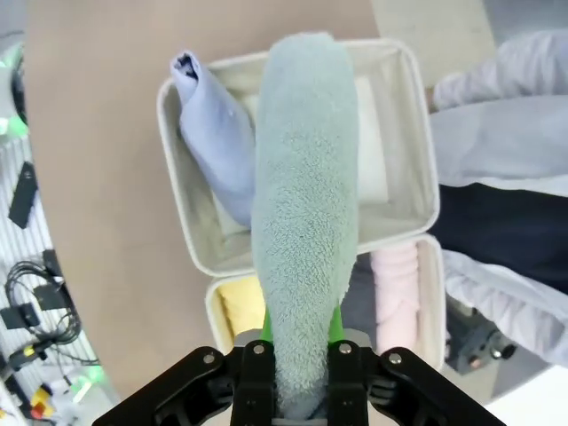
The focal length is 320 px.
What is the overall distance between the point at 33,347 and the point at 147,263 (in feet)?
1.740

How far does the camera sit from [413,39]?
3.931 ft

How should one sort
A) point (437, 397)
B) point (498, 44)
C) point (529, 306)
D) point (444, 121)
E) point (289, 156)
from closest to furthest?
point (437, 397) < point (289, 156) < point (529, 306) < point (444, 121) < point (498, 44)

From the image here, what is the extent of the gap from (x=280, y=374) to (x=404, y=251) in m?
0.351

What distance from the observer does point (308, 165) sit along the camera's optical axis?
13.0cm

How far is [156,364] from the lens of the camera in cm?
51.2

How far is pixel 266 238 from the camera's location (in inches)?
4.94

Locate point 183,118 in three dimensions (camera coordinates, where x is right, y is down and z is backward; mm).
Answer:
(-98, -99, -292)

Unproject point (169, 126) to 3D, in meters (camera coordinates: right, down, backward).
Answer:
(-0.120, -0.099, -0.315)

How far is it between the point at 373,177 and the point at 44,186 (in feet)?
1.751

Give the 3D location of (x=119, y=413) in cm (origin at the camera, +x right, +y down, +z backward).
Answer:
(-4.7, 5.4, -7.1)

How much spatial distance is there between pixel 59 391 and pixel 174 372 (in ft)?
2.875

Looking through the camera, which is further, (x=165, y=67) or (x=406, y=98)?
(x=165, y=67)

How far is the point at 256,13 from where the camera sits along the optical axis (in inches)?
15.86

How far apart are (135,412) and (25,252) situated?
78.1 cm

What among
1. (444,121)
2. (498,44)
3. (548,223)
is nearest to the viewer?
(548,223)

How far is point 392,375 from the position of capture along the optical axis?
0.087 meters

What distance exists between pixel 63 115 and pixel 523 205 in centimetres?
68.8

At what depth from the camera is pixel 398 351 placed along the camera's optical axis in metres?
0.095

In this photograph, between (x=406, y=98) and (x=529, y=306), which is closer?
(x=406, y=98)

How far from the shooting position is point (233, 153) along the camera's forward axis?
1.094 feet

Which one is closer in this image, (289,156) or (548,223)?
(289,156)

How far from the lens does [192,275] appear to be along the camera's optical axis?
480 mm
